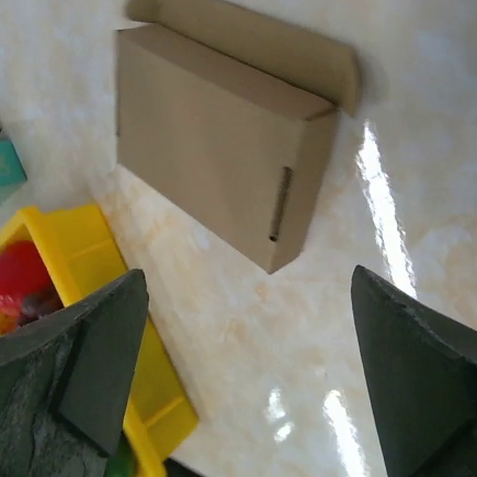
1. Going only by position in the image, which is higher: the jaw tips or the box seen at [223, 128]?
the box seen at [223, 128]
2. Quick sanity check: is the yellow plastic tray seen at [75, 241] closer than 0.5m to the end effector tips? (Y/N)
Y
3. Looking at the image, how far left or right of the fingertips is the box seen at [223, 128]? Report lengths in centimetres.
left 1.3
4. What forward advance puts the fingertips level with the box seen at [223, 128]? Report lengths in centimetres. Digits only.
7.8
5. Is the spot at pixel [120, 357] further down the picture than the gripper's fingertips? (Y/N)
Y
